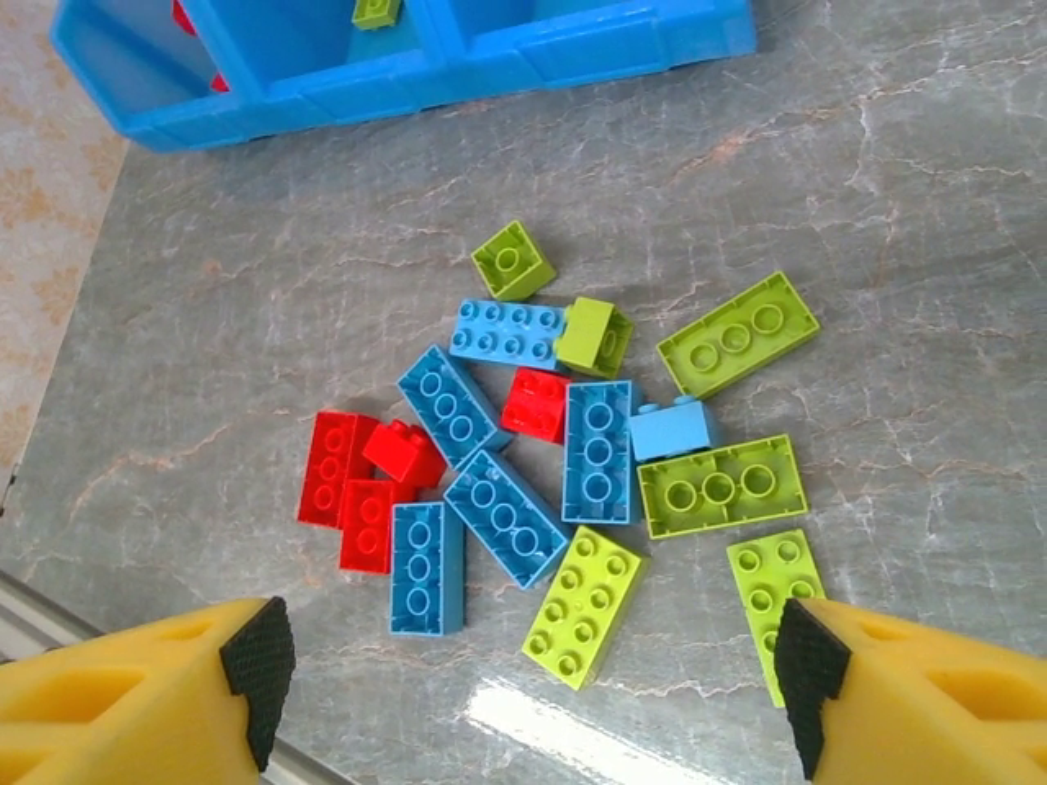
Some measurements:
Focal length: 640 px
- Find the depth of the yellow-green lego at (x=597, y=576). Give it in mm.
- Somewhere near 280 millimeters.
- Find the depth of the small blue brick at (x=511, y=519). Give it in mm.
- Somewhere near 312 millimeters.
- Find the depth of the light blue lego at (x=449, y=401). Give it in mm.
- Somewhere near 337 millimeters.
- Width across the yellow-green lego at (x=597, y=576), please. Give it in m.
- Probably around 0.033 meters.
